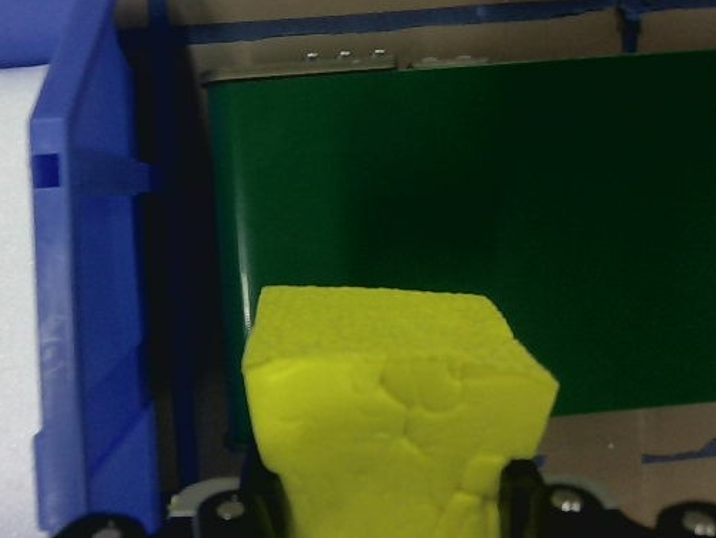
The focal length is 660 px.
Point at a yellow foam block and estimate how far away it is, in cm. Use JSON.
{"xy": [397, 400], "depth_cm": 13.4}
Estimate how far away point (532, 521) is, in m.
0.121
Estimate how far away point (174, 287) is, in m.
0.336
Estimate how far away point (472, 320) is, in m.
0.151
